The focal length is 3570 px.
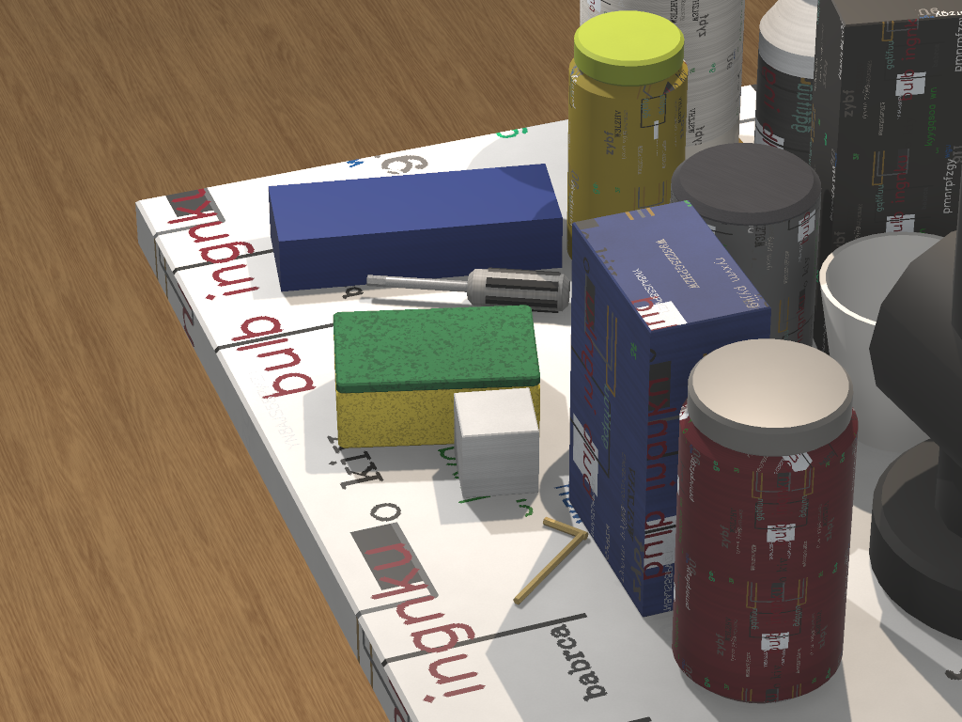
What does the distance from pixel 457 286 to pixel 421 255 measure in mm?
31

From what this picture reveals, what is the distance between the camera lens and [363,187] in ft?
6.240

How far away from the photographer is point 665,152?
183.8 cm

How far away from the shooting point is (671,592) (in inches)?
64.80

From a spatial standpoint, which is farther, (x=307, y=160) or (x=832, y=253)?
(x=307, y=160)

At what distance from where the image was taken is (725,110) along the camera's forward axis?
1.922 metres

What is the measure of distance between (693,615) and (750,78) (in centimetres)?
181.5

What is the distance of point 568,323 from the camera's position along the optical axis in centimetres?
185.0

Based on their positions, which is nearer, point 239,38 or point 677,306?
point 677,306

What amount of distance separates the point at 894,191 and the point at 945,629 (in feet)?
0.807

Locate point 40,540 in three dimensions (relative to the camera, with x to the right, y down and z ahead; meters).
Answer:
(-0.341, 0.139, 2.766)

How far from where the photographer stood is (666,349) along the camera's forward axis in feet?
5.140

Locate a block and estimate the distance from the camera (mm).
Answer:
[414,226], 1870 mm

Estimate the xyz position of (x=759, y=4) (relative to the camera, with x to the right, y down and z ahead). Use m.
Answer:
(0.270, -0.346, 3.469)

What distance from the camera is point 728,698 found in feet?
5.236

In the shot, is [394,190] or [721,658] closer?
[721,658]

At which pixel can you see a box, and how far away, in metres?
(640, 373), 1.583 metres

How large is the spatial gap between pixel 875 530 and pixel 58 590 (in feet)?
3.847

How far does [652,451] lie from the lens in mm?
1596
